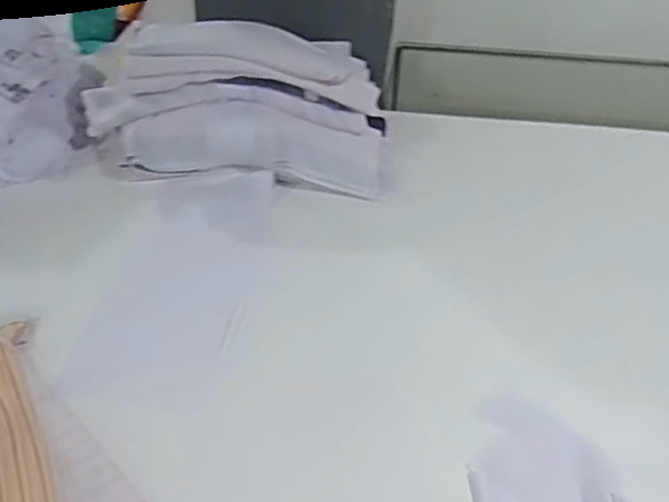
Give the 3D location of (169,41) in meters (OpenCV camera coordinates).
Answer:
(-0.240, -0.305, 1.007)

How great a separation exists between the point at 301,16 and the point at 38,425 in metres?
0.78

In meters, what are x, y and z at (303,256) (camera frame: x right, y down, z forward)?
(-0.044, 0.008, 0.956)

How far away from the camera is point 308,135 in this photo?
105.6cm

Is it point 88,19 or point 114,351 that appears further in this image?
point 88,19

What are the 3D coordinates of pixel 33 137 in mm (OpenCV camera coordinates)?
(-449, -169, 1033)

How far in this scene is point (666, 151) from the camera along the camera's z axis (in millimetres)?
1127

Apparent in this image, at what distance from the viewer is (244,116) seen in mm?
1040

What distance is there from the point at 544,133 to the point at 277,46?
1.592ft

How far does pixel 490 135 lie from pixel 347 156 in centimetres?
27.1

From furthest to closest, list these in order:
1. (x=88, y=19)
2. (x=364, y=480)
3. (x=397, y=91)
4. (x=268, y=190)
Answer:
(x=88, y=19) > (x=397, y=91) > (x=268, y=190) > (x=364, y=480)

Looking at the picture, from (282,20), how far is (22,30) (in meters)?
0.40

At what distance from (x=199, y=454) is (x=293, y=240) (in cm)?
34.9

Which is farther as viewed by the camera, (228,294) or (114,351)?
(228,294)

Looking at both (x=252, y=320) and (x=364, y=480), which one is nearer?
(x=364, y=480)

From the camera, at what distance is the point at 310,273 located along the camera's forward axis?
0.94 metres

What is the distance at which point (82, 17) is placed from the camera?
2.64 meters

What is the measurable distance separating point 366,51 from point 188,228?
464mm

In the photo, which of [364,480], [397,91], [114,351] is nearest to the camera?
[364,480]

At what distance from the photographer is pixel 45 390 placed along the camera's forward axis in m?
0.74

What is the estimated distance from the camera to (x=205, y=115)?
1.04m

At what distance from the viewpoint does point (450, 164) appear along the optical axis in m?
1.11

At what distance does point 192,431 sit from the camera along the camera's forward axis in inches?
29.05
